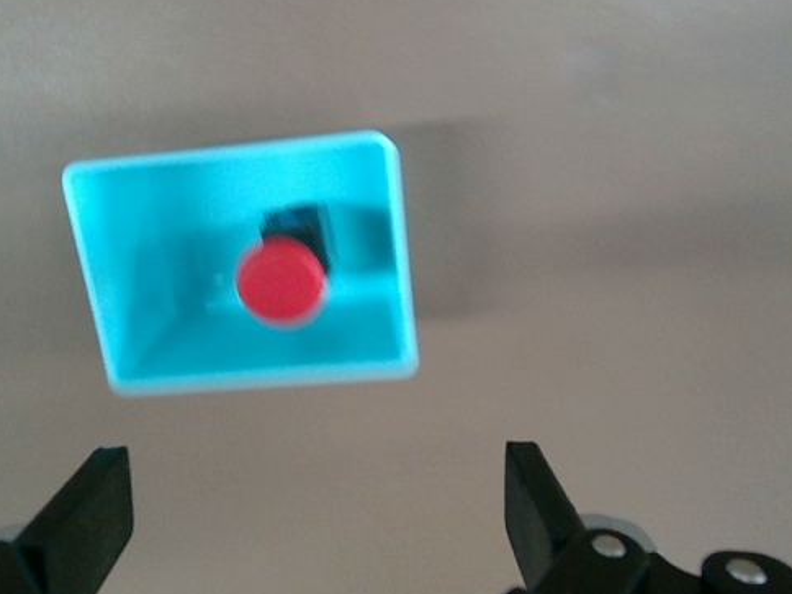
Tell me the distance from the viewpoint to the cyan box.
=> About 14 inches.
Is the red button more than 0.7 inches wide, edge to edge?
=> Yes.
Could you estimate how far the red button is from the camera?
=> About 11 inches.
